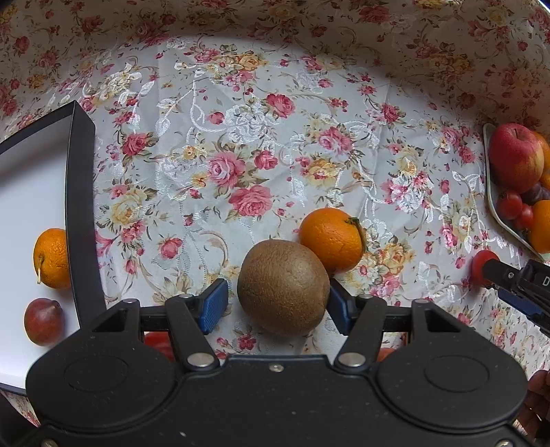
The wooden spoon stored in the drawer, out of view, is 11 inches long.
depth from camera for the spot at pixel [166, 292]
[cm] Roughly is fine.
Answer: 16
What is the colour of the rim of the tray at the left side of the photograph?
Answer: Black
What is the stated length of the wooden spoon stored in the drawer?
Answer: 11 inches
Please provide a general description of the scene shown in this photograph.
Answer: A black gripper is positioned over a table covered with a floral cloth. Round, fruit-like items are placed on the cloth, in a white tray on the left and in a container on the right. Part of another dark device is visible at the right edge.
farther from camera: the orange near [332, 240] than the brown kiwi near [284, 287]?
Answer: Yep.
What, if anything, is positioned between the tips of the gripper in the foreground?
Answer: A round brown fruit-like object
